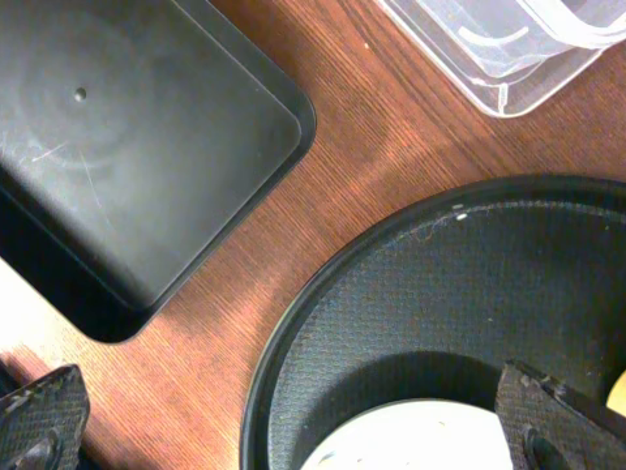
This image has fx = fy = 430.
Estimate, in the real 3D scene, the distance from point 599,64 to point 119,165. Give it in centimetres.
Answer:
Around 30.2 cm.
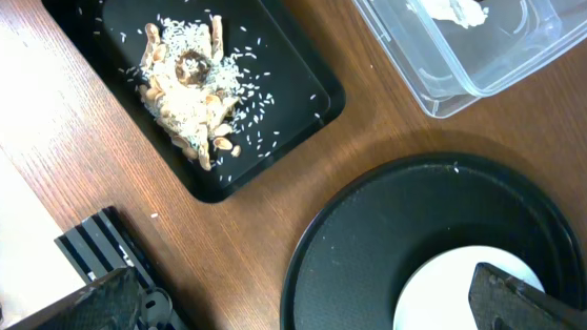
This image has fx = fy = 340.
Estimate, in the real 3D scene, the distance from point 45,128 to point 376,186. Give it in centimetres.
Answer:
Around 36.8 cm.
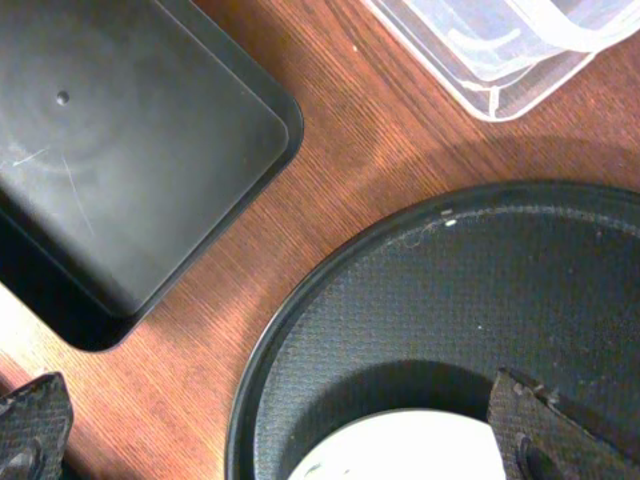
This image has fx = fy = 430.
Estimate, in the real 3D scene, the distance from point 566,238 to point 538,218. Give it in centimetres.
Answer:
Around 2.1 cm.
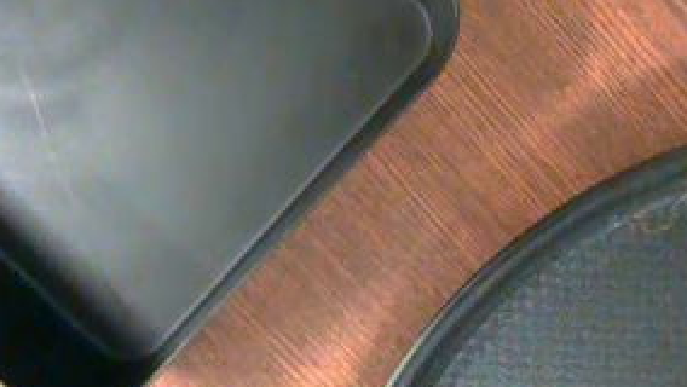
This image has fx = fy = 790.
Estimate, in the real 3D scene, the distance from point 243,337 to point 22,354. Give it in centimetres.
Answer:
Around 7.3 cm.
